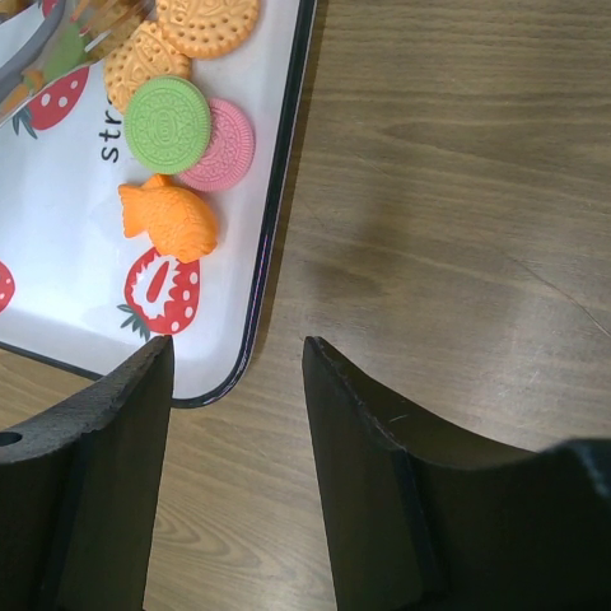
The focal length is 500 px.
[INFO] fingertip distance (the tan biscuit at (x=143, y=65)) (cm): 17.3
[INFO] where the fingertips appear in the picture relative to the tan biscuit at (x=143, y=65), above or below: below
